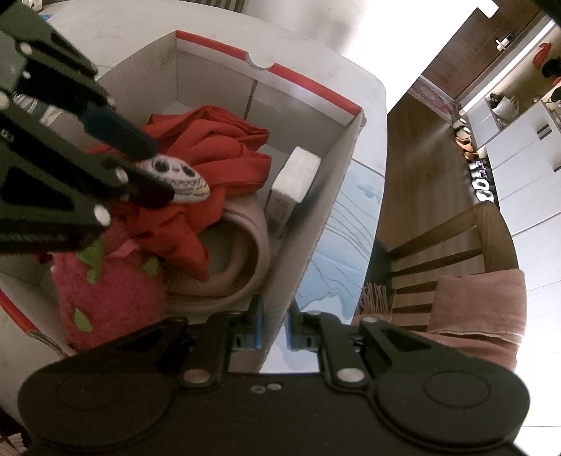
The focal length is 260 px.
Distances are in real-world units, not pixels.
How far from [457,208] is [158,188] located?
6.321ft

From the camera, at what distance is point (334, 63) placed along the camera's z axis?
399 millimetres

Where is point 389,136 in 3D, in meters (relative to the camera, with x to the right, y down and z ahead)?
(0.717, -0.688, 1.512)

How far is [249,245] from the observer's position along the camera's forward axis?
0.193 meters

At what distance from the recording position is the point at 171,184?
0.133 meters

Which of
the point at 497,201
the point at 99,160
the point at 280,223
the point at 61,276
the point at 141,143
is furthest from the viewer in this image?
the point at 497,201

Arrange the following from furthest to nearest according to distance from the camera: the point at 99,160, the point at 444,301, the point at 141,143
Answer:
the point at 444,301
the point at 141,143
the point at 99,160

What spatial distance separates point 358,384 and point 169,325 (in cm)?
6.1

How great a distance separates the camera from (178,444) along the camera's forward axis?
0.033 metres

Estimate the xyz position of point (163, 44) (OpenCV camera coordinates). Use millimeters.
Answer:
(-116, -196, 184)

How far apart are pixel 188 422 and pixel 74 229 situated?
2.62 inches

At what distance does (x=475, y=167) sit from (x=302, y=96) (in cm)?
230.6

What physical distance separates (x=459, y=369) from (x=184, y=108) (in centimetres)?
34.2

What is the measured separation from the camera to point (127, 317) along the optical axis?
0.405ft

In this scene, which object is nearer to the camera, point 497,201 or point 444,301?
point 444,301

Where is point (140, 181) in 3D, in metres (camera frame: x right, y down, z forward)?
(-0.068, -0.029, 0.110)

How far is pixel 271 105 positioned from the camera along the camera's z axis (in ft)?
0.765

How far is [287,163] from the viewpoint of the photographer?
191 mm

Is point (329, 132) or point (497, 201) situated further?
point (497, 201)

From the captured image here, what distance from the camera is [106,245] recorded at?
0.122m

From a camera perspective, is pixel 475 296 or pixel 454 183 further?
pixel 454 183

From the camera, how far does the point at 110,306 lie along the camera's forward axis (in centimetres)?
11.7

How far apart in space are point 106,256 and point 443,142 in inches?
93.45
